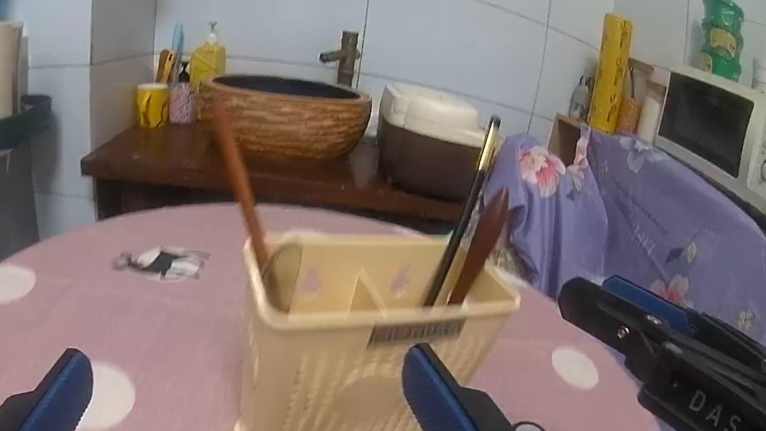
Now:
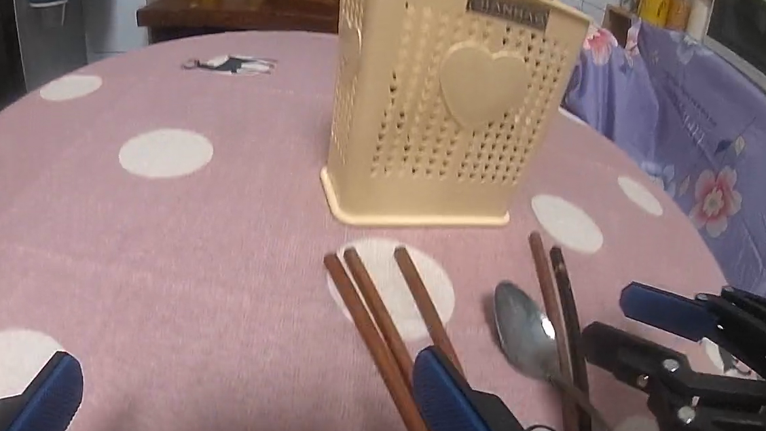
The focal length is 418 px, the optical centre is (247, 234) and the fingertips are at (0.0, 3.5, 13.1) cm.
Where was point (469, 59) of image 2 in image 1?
[368, 383]
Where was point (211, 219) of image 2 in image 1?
out of view
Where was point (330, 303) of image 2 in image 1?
out of view
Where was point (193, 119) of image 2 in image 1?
[118, 350]
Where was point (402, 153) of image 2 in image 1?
out of view
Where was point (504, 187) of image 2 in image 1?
out of view
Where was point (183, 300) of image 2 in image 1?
out of view
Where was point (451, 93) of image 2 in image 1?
[350, 404]
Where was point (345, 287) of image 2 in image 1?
out of view
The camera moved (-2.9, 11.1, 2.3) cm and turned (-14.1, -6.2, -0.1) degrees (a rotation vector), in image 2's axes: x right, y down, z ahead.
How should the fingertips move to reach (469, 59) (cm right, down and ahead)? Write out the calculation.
Match in image 1: (368, 383)
Lens distortion: too large to triangulate
Depth by eye ~ 17.1 cm
Right of the camera ~ 10.9 cm
Down from the camera ~ -8.6 cm
From the fingertips = (right, down, depth) - fingertips = (10.9, -8.6, 17.1) - (0.0, 3.5, 13.1) = (10.9, -12.1, 4.0) cm
Between the fingers? no
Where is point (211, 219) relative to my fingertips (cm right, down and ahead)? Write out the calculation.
Match in image 1: out of view, so can't triangulate
Depth by eye ~ 24.7 cm
Right of the camera = (x - centre x) * depth / focal length = (211 - 247) * 24.7 / 418 = -2.1 cm
Down from the camera = (y - centre y) * depth / focal length = (219 - 234) * 24.7 / 418 = -0.9 cm
From the fingertips = (right, down, depth) - fingertips = (-2.1, -0.9, 24.7) - (0.0, 3.5, 13.1) = (-2.1, -4.4, 11.6) cm
Between the fingers? no
